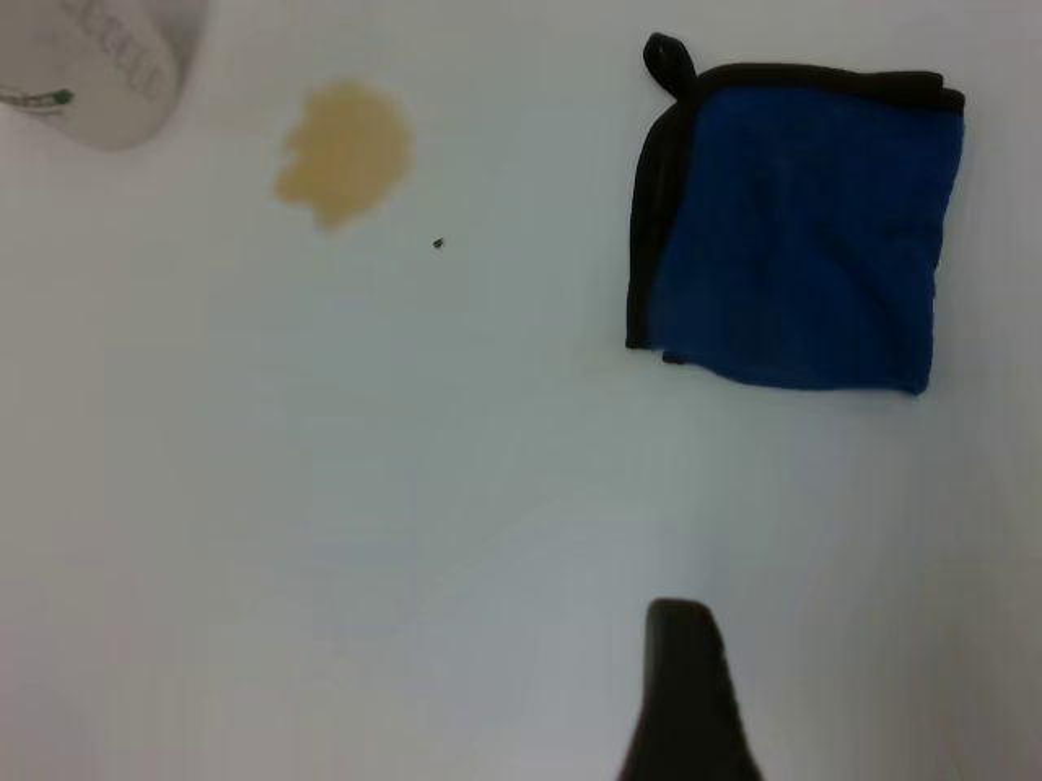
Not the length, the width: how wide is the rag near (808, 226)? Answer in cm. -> 11.0 centimeters
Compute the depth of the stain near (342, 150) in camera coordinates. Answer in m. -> 0.405 meters
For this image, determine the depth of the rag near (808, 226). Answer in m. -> 0.358 meters
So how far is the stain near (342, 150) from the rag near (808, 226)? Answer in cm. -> 18.6 centimeters
